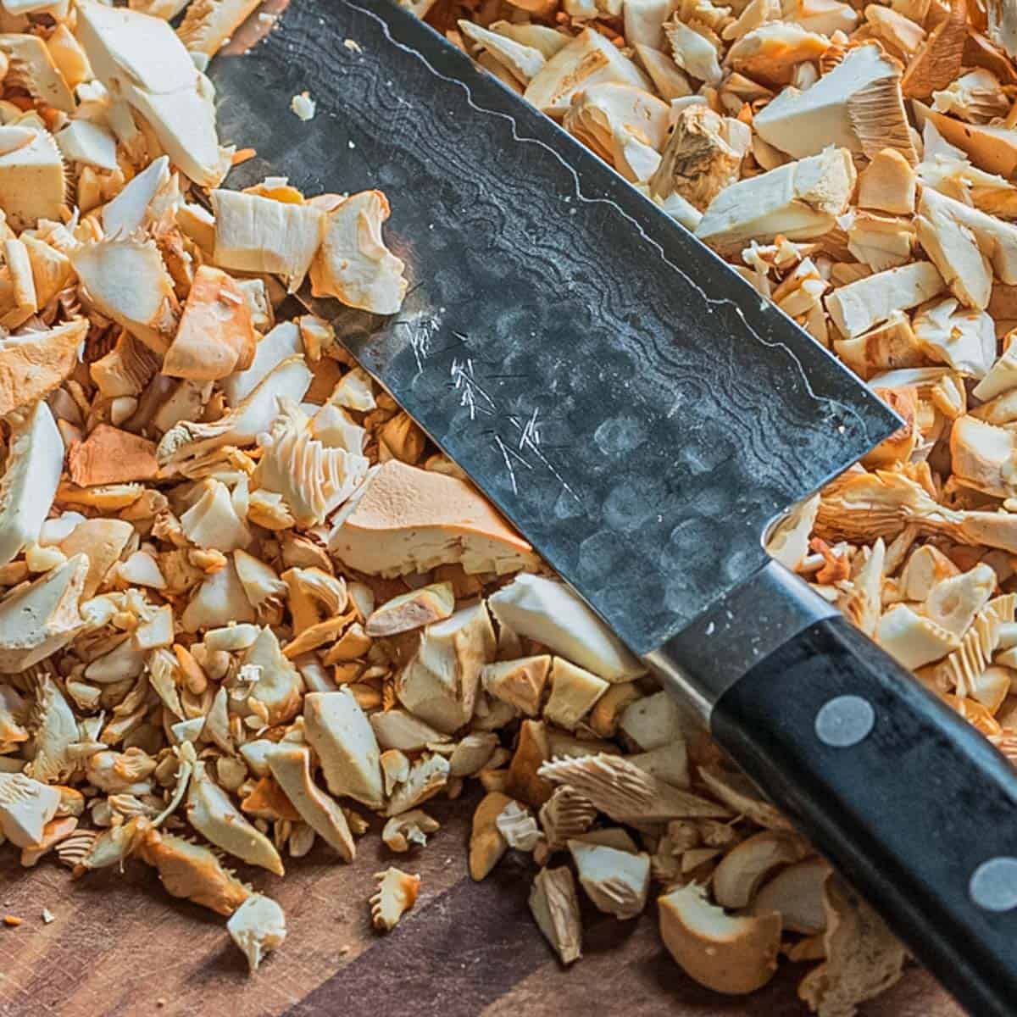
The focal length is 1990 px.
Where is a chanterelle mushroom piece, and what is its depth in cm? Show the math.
Location: (424, 527)
Edges: (347, 517), (530, 547)
Span in pixels = √((530 - 347)² + (547 - 517)²) = 185 px
Physical span ≈ 2.6 cm
Distance = focal length × physical span / span in pixels = 1990 × 2.6 / 185 = 28.0 cm
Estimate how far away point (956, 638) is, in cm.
26.3
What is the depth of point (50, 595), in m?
0.279
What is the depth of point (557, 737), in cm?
27.0
